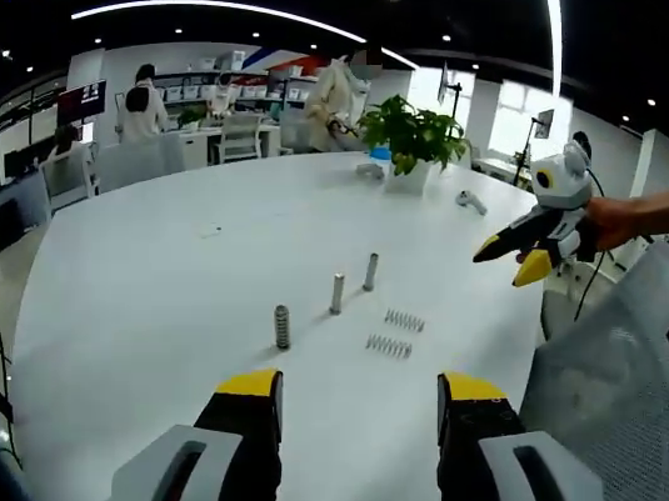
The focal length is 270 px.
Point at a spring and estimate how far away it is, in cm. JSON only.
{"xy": [400, 349], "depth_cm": 30.0}
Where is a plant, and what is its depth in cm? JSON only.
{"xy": [414, 133], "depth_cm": 78.3}
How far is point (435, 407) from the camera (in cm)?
23.2
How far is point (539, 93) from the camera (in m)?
3.70
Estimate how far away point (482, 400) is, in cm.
7.7
